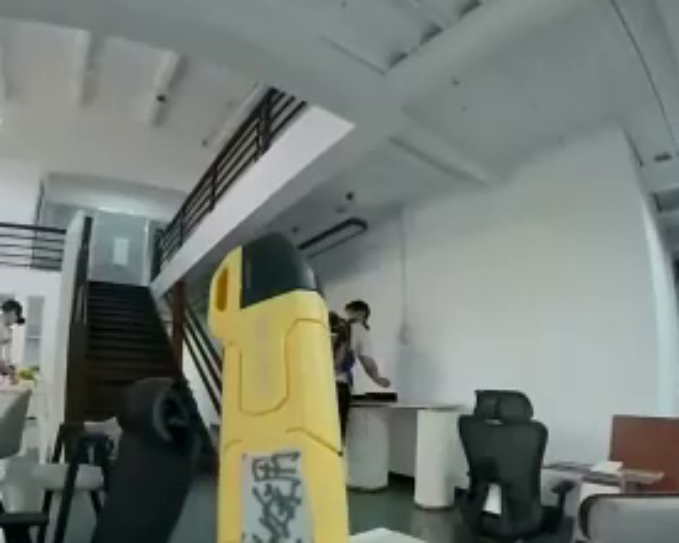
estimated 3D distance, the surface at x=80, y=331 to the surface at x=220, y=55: 2.18 m
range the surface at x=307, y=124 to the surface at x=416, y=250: 1.42 m
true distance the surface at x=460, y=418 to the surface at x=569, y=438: 0.80 m
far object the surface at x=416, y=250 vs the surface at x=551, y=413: the surface at x=416, y=250
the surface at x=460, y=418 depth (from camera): 2.04 m
